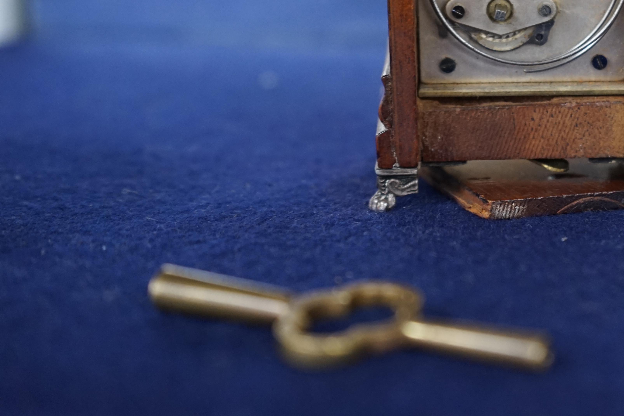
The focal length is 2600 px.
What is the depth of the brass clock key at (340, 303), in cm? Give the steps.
Opposite edges: (156, 305), (547, 339)
Physical size: about 7.1 cm
Size in the image = sqrt((547 - 156)^2 + (339 - 305)^2) = 392 px
Distance = focal length * physical size / size in the image = 2600 * 7.1 / 392 = 47.1 cm
